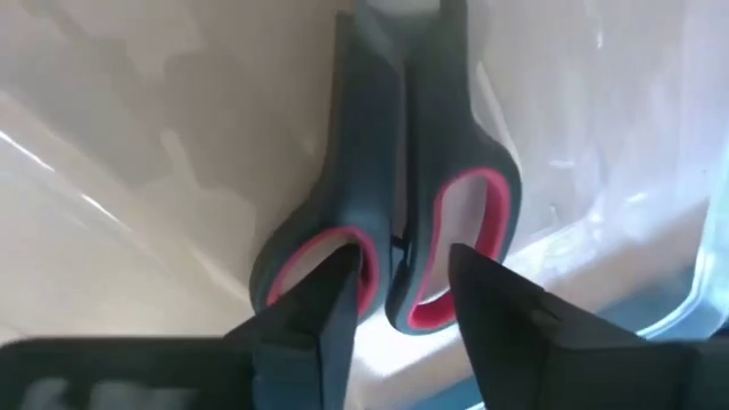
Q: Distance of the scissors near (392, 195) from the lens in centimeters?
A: 10.0 centimetres.
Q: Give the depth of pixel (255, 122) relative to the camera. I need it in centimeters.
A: 8.2 centimetres.
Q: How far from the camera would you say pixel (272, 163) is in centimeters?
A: 8.8 centimetres.
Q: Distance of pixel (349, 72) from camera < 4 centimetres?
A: No.
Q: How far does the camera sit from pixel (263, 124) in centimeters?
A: 8.2 centimetres.
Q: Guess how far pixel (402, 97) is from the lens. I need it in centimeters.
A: 9.0 centimetres.
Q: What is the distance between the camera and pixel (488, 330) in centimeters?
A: 8.0 centimetres.
